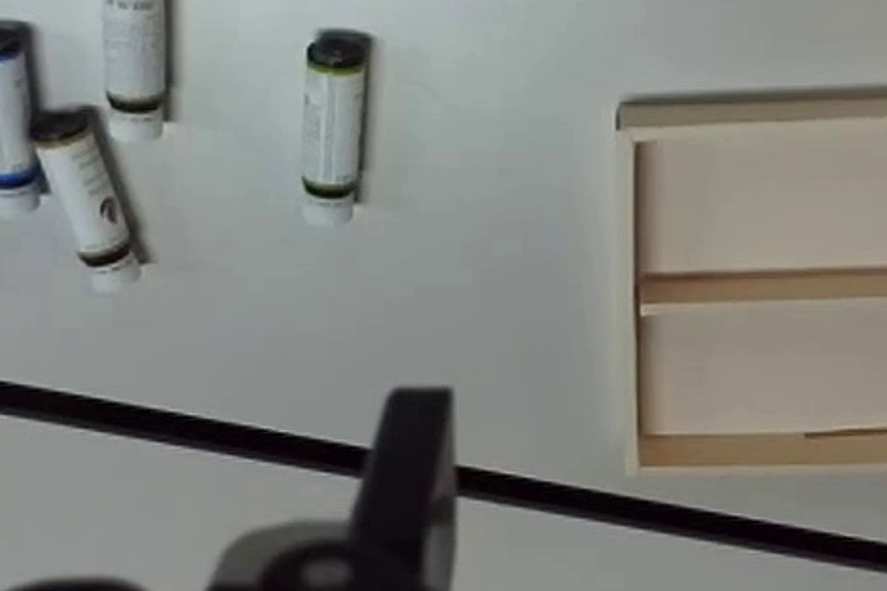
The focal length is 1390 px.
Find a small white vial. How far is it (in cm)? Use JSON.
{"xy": [65, 127], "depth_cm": 58.3}
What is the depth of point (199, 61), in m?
0.581
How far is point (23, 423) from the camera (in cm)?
67.5
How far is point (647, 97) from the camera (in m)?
0.591
